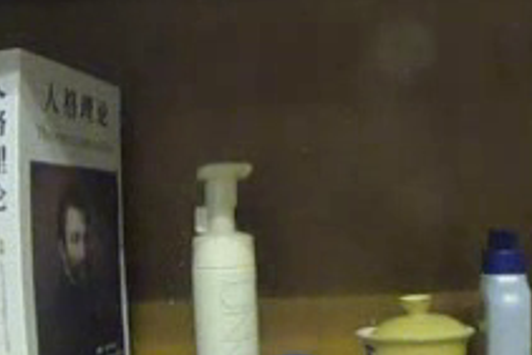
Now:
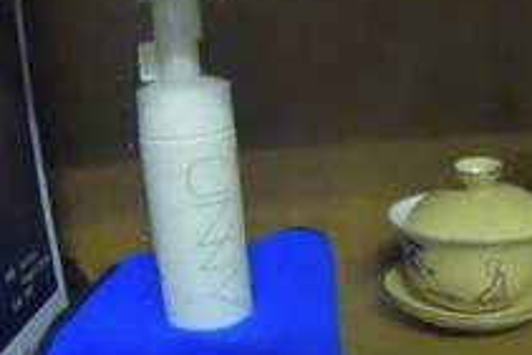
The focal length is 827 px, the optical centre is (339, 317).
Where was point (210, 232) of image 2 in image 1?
[234, 333]
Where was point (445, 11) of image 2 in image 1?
[406, 199]
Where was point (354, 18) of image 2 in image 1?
[343, 204]
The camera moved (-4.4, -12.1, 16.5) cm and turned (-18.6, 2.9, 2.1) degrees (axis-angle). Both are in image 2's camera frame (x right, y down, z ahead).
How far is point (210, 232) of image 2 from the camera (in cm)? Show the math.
Match in image 1: (234, 333)
Lens distortion: too large to triangulate
Depth by eye ≈ 36.0 cm
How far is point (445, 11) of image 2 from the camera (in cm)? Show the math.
Match in image 1: (406, 199)
Lens distortion: too large to triangulate
Depth by eye ≈ 43.2 cm
